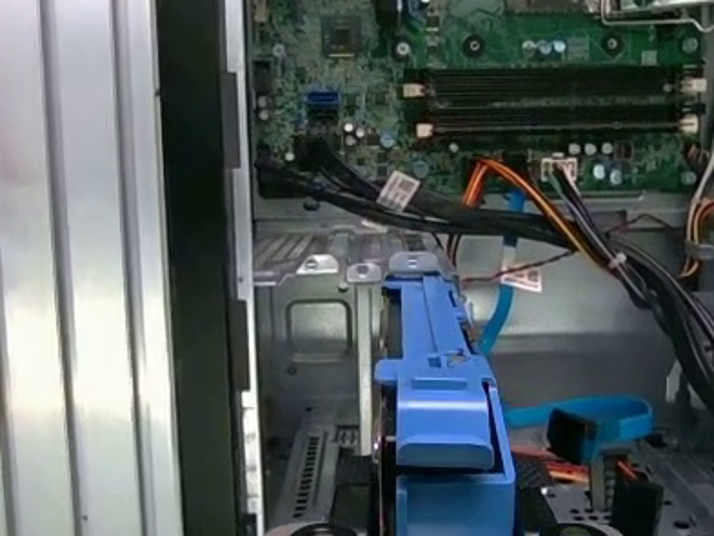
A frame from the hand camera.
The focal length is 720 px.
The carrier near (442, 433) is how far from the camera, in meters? approximately 0.129 meters
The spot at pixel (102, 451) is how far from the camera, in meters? approximately 0.438 meters
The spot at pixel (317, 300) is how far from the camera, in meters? approximately 0.415 meters
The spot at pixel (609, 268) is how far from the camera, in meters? approximately 0.340 meters
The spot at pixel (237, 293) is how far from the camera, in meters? approximately 0.247 meters
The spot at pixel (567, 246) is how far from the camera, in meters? approximately 0.347 meters
